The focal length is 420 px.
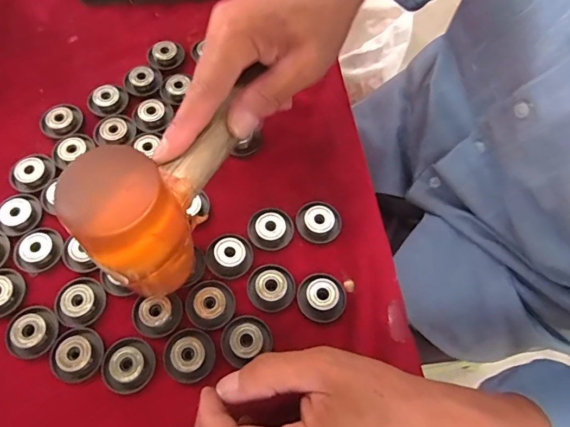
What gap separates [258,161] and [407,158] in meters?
0.185

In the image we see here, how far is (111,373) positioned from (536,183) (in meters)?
0.319

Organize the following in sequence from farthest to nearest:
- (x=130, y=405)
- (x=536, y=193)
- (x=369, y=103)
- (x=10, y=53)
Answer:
(x=369, y=103)
(x=10, y=53)
(x=536, y=193)
(x=130, y=405)

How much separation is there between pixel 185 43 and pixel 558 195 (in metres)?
0.335

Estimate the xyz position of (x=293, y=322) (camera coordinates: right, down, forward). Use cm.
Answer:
(0.5, 7.5, 29.5)

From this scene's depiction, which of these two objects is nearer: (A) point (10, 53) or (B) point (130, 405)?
(B) point (130, 405)

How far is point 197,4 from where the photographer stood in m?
0.411

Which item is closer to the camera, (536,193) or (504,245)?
(536,193)

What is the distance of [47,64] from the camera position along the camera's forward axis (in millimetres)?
377

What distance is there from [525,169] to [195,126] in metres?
0.237

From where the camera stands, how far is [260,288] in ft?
0.959

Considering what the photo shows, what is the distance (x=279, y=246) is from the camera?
0.312 meters

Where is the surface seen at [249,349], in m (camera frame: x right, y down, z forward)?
(-0.024, 0.088, 0.274)

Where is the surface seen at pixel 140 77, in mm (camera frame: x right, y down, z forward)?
(-127, -118, 361)

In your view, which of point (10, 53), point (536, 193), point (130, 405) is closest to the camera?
point (130, 405)

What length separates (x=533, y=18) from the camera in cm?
28.5

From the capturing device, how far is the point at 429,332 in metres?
0.405

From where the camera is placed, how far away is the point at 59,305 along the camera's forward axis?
0.926 feet

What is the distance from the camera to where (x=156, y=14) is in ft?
1.330

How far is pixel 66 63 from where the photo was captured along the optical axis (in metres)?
0.379

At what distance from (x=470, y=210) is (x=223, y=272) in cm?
23.6

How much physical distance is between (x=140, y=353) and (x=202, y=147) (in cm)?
14.2

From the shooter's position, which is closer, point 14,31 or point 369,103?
point 14,31
